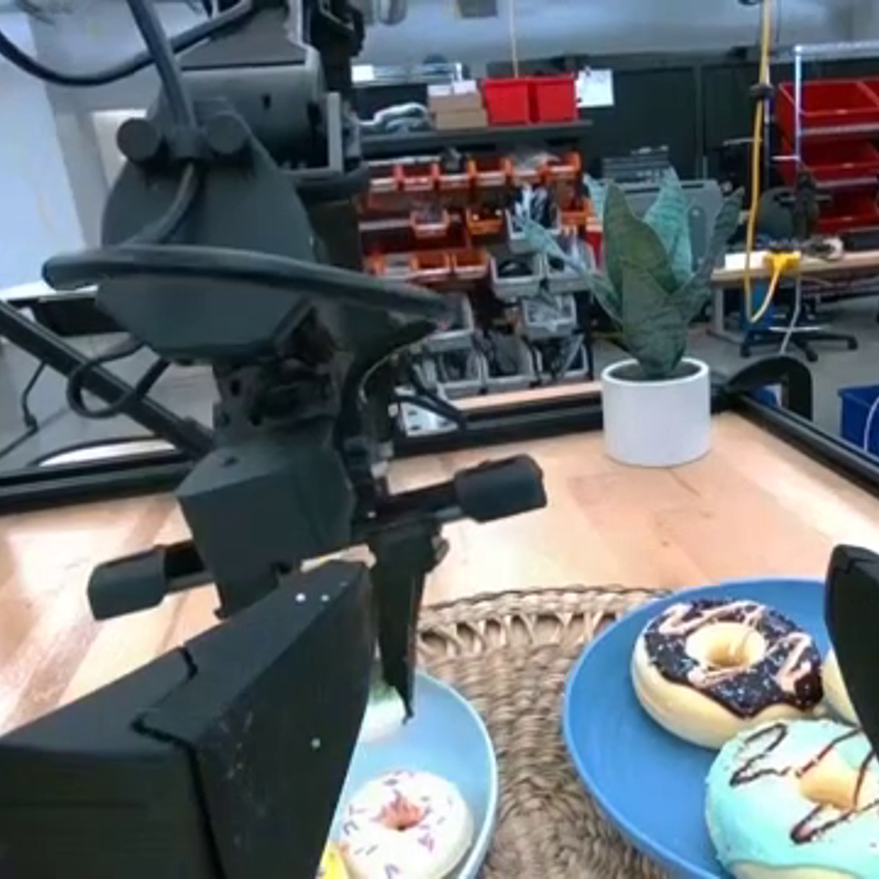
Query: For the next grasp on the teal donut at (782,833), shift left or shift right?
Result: right
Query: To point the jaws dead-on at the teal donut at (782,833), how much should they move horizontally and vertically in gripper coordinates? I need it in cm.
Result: 6.8 to the right and 14.3 down
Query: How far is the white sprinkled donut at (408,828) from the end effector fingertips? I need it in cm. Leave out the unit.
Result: 21.5
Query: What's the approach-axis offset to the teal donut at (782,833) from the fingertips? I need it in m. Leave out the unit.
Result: 0.090
